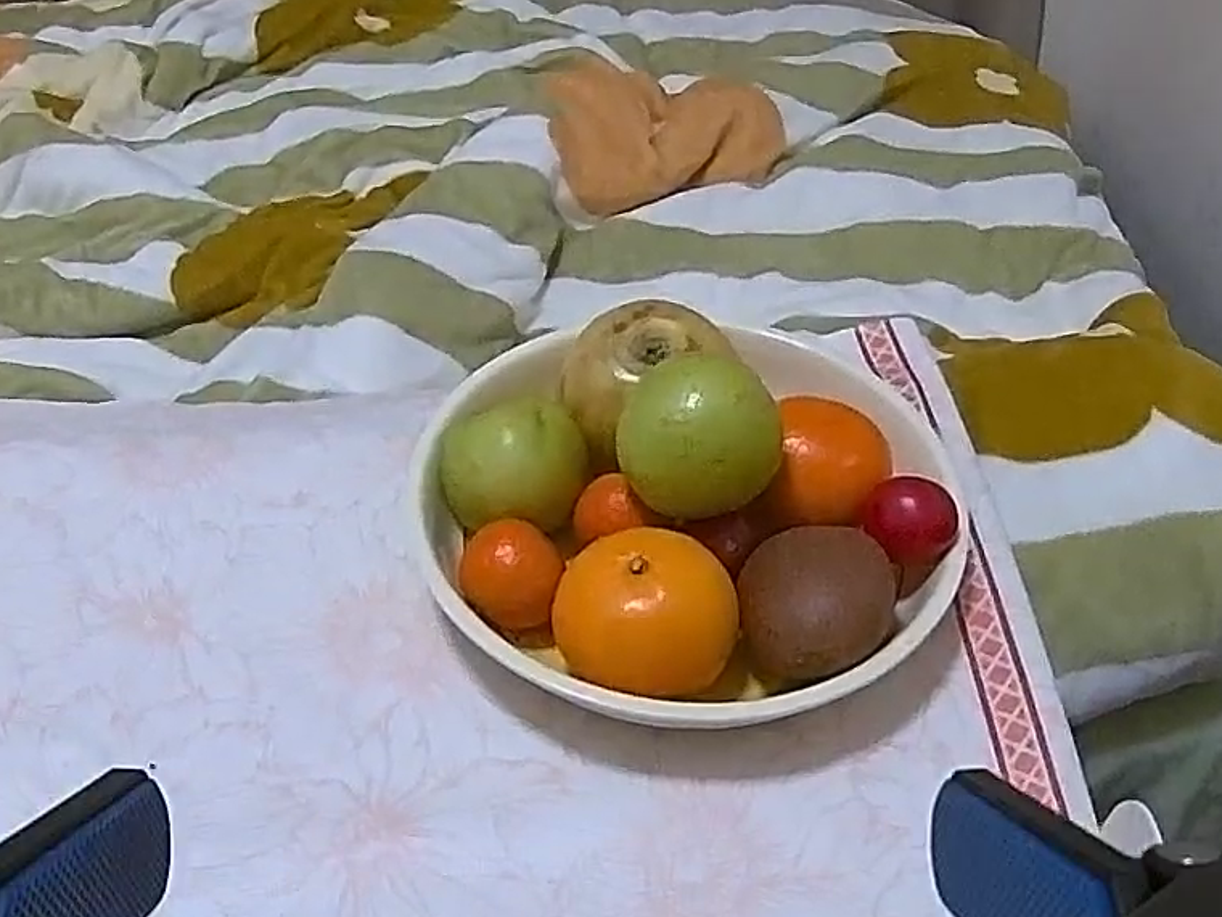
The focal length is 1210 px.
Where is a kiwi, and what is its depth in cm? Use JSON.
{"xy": [814, 592], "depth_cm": 37.2}
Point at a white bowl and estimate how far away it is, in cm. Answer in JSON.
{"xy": [528, 367], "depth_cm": 47.4}
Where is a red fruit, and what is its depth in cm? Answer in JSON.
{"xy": [912, 514], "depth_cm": 39.5}
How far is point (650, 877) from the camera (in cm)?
35.0
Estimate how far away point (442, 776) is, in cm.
37.7
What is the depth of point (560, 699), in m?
0.398
